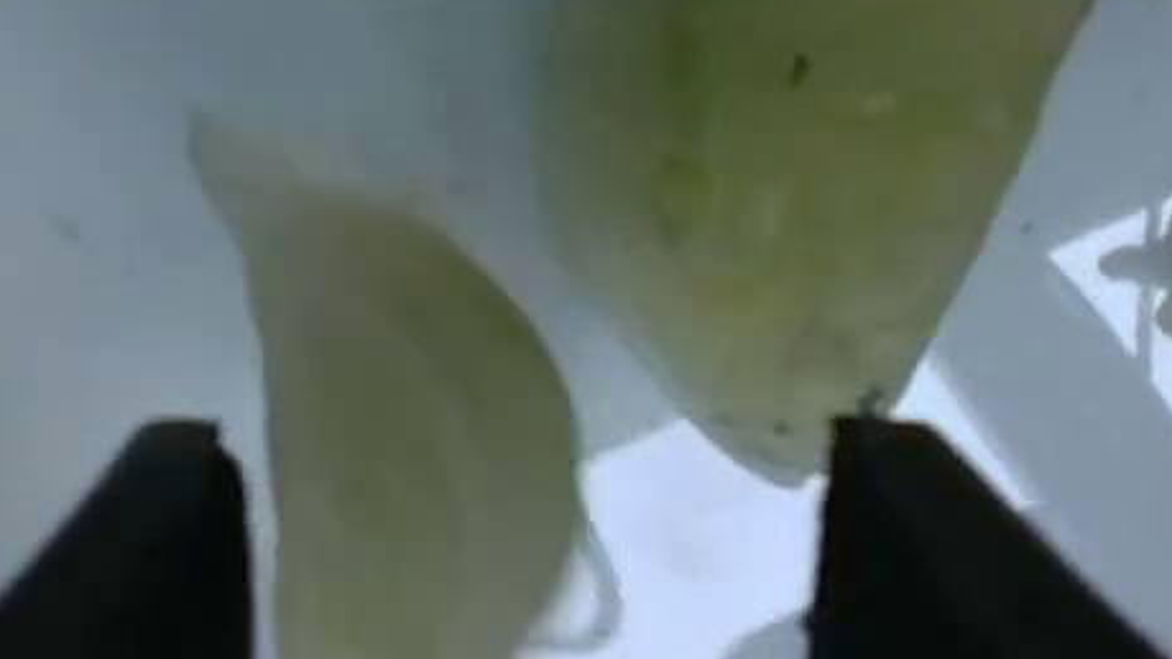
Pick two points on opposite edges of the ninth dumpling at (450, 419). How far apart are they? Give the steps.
Physical span: about 2.2 cm
Edges: (267, 446), (571, 402)
Span in pixels = sqrt((571 - 267)^2 + (446 - 402)^2) = 307 px
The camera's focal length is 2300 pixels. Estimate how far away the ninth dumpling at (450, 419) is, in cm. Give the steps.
Distance = focal length * physical span / span in pixels = 2300 * 2.2 / 307 = 16.5 cm
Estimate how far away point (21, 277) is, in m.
0.16
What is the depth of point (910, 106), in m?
0.14
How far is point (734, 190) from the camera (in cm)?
15.0
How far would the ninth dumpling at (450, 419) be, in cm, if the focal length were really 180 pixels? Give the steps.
Distance = focal length * physical span / span in pixels = 180 * 2.2 / 307 = 1.3 cm
